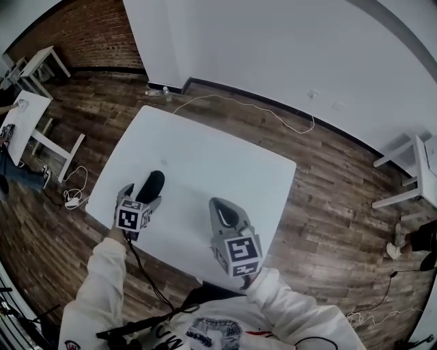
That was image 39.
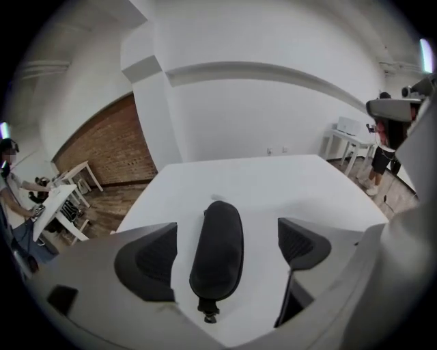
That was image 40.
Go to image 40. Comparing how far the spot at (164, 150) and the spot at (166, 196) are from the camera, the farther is the spot at (164, 150).
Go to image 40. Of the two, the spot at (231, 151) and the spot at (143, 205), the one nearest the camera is the spot at (143, 205).
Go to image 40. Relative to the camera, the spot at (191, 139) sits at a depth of 119.8 cm.
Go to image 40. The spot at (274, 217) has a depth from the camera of 23.4 cm.
